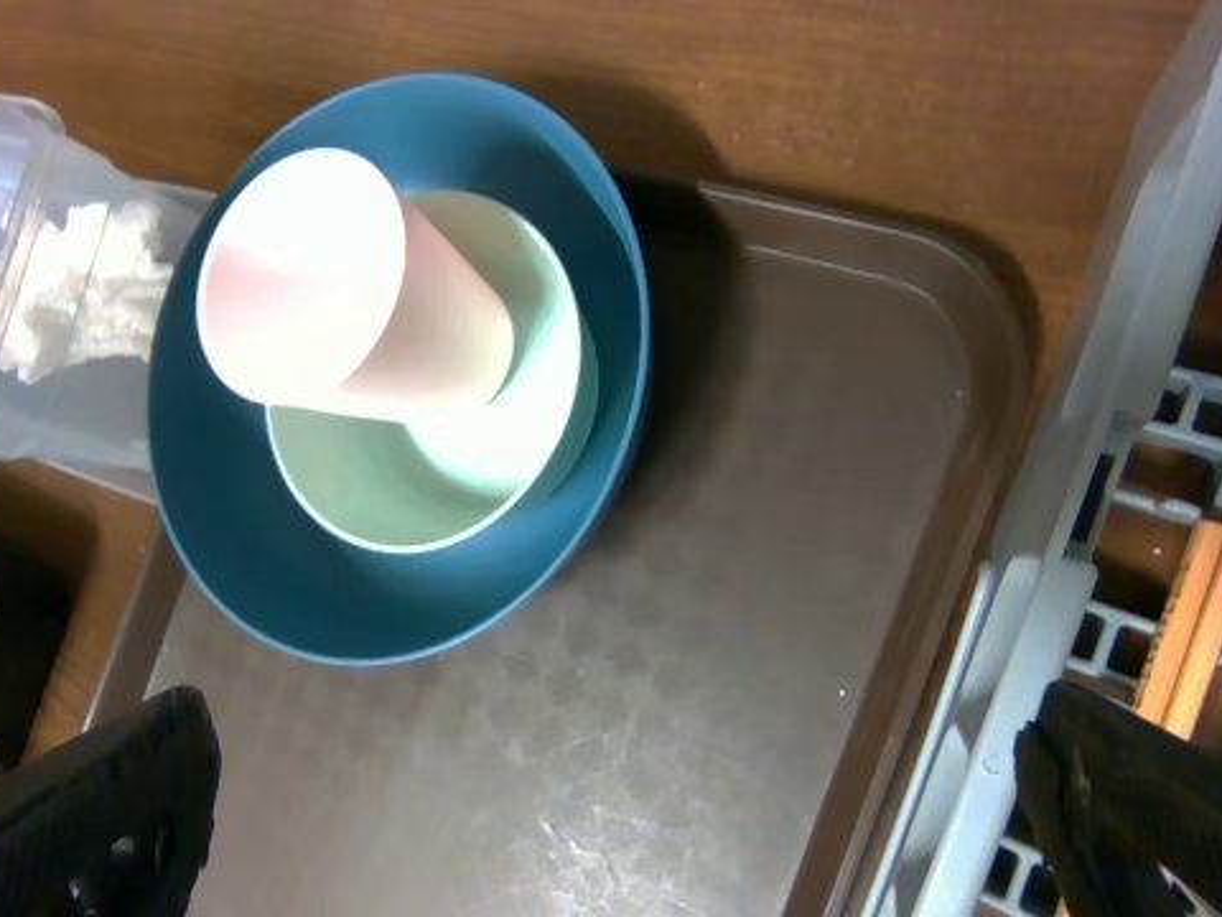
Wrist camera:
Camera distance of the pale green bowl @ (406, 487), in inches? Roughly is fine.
Estimated at 12 inches.
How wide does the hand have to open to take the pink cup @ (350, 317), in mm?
Approximately 88 millimetres.
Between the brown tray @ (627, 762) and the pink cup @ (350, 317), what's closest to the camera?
I'd say the pink cup.
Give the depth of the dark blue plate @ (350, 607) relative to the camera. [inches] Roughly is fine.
Maybe 12 inches.
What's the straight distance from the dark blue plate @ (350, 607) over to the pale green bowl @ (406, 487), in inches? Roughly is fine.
About 2 inches.
